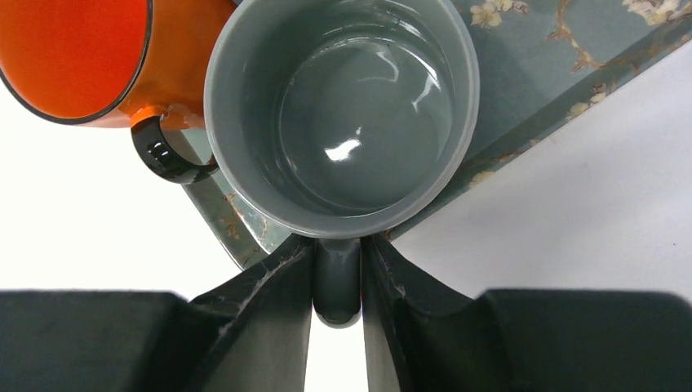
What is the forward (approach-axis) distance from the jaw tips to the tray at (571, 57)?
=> 0.079 metres from the fingertips.
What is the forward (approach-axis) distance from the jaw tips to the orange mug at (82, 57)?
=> 0.082 metres from the fingertips.
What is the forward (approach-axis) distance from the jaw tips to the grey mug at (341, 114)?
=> 0.032 metres from the fingertips.
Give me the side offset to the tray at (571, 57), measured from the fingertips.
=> Estimate: 0.114 metres to the right.
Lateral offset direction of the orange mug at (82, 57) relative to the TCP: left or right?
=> The answer is left.
